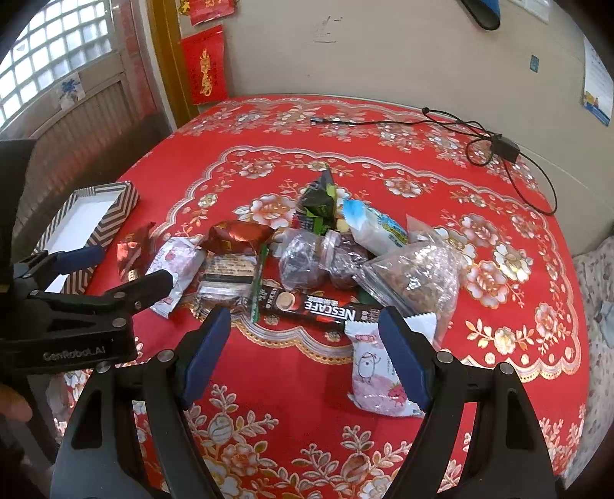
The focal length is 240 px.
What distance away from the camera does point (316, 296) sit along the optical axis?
18.0 centimetres

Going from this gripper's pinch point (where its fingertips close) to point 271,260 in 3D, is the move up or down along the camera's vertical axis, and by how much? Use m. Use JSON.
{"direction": "up", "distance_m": 0.028}

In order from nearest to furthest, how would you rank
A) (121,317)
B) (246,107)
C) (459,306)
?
(121,317), (459,306), (246,107)

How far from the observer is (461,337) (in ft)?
0.526

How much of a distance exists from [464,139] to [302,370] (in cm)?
51.3

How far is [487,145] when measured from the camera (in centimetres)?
36.9

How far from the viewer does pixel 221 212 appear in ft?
0.855

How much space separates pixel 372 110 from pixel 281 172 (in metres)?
0.311

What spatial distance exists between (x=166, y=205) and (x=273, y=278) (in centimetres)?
19.7

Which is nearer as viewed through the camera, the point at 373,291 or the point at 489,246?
the point at 373,291

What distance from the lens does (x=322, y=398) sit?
0.476 feet

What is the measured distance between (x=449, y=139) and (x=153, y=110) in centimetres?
81.1

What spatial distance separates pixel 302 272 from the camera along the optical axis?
0.181m

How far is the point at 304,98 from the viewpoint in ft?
1.651

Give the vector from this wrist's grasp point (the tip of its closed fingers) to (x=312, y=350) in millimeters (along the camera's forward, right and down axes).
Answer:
(38, 5, 38)

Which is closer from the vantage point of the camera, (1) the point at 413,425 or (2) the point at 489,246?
(1) the point at 413,425

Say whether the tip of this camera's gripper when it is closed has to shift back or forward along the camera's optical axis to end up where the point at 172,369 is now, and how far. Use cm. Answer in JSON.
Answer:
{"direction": "back", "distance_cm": 6.4}

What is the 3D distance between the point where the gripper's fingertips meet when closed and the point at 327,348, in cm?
5.6

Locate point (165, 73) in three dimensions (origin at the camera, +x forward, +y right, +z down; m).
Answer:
(0.471, -0.423, -0.539)

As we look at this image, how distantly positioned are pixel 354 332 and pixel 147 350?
0.179 metres

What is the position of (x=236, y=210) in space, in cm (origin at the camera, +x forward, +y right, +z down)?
(26.1, -7.8, -4.7)

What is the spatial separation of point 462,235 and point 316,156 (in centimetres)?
22.5

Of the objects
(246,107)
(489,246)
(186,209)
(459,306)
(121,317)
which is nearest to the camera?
(121,317)

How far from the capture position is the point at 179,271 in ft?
0.627

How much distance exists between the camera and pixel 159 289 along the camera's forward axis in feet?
0.411

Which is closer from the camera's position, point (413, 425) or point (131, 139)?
point (413, 425)

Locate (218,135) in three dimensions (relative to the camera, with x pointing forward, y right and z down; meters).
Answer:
(0.398, -0.166, -0.224)
